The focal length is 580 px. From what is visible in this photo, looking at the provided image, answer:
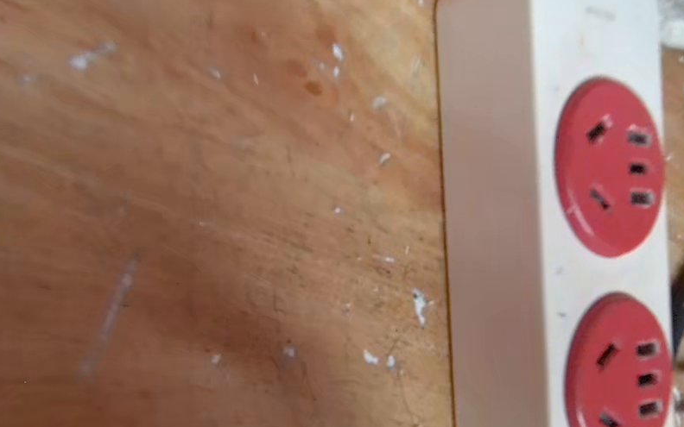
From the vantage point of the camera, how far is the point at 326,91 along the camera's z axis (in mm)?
130

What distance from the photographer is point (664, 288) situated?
0.466ft

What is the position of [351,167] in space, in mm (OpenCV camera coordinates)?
(2, -9, 131)

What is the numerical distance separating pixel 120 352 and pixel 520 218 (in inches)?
3.32

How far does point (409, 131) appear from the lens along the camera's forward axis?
14.2 centimetres

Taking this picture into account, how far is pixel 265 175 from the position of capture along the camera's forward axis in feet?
0.392

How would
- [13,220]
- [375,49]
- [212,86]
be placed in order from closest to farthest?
1. [13,220]
2. [212,86]
3. [375,49]

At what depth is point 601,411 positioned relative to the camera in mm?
122

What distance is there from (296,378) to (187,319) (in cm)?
2.6

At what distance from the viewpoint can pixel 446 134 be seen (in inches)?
5.67

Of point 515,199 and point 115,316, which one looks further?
point 515,199

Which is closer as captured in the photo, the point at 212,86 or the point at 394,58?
the point at 212,86

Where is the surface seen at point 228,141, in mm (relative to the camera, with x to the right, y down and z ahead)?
(-23, -13, 116)

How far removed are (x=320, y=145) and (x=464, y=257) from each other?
0.041 m

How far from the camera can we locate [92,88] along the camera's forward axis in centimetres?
10.3

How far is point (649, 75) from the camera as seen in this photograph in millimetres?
146

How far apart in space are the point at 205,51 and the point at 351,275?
0.052 meters

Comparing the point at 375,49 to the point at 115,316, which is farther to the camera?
the point at 375,49

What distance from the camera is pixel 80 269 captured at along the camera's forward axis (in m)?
0.097

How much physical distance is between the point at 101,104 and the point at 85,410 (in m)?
0.050

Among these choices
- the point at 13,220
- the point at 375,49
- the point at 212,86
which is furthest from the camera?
the point at 375,49

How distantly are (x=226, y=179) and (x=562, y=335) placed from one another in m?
0.075

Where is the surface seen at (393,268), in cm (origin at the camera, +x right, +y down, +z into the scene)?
(1.1, 1.3, 13.4)
